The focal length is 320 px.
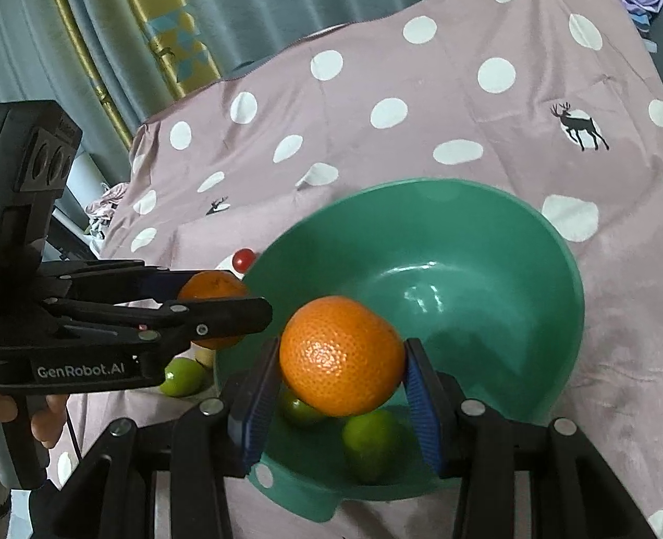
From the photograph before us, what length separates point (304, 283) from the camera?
0.251m

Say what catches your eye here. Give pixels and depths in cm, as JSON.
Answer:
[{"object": "brighter orange", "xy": [341, 355], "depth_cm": 9.5}, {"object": "bowl", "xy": [526, 248], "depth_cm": 17.1}]

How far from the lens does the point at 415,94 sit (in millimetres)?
483

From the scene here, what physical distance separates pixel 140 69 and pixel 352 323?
1292 millimetres

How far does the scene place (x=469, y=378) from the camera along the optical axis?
7.18 inches

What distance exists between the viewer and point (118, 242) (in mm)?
632

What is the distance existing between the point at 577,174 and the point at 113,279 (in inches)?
17.29

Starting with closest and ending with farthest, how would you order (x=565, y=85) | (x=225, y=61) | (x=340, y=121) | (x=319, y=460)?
(x=319, y=460) → (x=565, y=85) → (x=340, y=121) → (x=225, y=61)

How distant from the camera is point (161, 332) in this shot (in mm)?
107

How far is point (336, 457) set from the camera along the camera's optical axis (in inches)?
6.44

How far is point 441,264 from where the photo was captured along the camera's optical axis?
24.0 cm

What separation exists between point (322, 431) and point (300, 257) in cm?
12.9

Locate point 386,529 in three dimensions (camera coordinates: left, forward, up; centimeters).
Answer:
(-2.8, 13.1, -14.4)

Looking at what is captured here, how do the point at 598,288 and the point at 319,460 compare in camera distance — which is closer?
the point at 319,460

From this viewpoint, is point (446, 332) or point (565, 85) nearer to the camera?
point (446, 332)

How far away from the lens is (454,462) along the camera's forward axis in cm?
6.0

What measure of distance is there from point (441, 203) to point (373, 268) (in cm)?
7.8

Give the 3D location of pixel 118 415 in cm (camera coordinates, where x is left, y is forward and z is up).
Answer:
(21.3, 24.0, -14.4)
